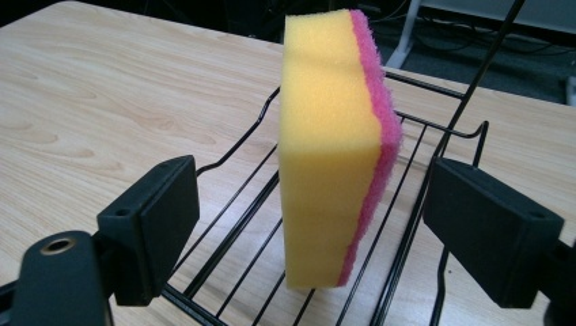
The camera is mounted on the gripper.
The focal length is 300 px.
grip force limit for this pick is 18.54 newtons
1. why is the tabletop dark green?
it isn't, it's a light wood colour
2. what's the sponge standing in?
a black wire basket
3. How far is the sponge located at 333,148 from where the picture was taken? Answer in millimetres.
73 mm
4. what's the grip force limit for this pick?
18.54 newtons
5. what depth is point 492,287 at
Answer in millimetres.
72 mm
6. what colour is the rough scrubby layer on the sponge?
the scrubby layer is pink.
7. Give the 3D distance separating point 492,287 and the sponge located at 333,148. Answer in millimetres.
52 mm
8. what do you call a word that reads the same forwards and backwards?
a palindrome
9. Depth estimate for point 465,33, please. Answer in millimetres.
1621 mm
